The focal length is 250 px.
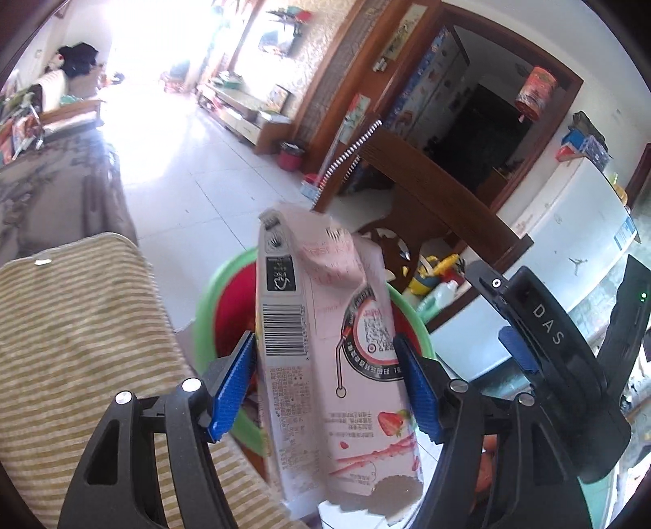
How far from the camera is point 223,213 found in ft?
4.756

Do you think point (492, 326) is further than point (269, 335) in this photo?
Yes

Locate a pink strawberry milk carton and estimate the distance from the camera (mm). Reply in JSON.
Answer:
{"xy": [326, 350], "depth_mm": 102}

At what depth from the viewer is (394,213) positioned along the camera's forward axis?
0.458m

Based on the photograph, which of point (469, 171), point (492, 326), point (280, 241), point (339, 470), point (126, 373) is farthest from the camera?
point (469, 171)

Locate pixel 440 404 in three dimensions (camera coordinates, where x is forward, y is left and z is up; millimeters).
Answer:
(68, -38, -43)

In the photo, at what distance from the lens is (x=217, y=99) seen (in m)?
2.371

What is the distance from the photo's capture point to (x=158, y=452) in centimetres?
12.6

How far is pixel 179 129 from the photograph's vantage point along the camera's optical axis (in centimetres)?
201.7

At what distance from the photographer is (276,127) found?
6.876 ft

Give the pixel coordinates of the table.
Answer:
[73, 346]

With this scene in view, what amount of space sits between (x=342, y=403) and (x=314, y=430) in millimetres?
16

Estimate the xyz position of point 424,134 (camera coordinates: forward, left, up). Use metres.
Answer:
(2.529, -1.208, 1.699)

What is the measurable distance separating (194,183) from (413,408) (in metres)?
1.872

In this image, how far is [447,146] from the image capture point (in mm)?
2952

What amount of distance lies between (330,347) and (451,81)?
10.261ft

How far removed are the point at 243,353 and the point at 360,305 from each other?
56mm

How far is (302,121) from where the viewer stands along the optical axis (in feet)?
6.964

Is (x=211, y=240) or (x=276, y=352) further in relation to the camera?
(x=211, y=240)
